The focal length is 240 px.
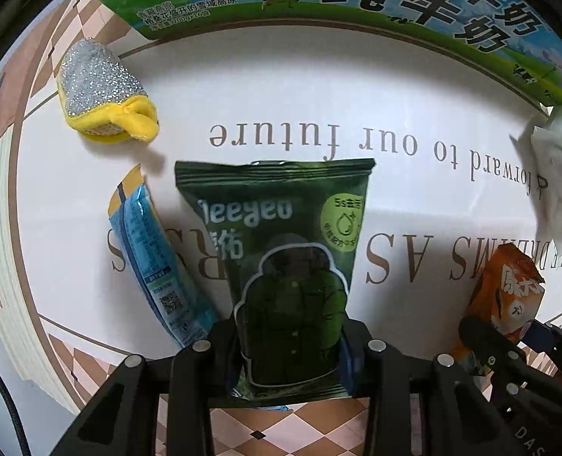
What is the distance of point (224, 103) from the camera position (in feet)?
0.327

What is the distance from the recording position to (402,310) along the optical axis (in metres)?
0.114

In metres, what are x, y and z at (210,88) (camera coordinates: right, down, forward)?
(-0.035, -0.069, 0.099)

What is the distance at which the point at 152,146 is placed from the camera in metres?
0.104

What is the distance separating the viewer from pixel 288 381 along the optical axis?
76 mm

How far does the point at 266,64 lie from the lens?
0.095m

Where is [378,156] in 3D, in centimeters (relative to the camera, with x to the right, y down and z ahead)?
(4.5, -3.4, 10.1)

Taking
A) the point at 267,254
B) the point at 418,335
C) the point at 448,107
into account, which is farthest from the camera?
the point at 418,335

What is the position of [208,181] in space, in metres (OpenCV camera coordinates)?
(-0.020, -0.013, 0.062)

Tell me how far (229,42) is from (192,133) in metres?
0.055

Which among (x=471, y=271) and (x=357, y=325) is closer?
(x=357, y=325)

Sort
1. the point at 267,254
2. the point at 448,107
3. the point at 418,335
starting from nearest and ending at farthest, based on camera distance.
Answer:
the point at 267,254, the point at 448,107, the point at 418,335

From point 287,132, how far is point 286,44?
0.166 ft

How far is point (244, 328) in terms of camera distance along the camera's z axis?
7.3cm

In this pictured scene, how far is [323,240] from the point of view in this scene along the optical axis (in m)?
0.069

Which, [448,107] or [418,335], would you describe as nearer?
[448,107]

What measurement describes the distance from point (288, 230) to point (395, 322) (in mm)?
96

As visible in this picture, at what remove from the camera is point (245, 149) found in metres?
0.103

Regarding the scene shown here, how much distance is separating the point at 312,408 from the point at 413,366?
0.107 m

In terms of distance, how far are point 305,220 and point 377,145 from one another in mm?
63

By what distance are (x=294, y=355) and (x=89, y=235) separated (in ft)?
0.461

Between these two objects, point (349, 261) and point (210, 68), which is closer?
point (349, 261)

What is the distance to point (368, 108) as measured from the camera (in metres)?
0.097
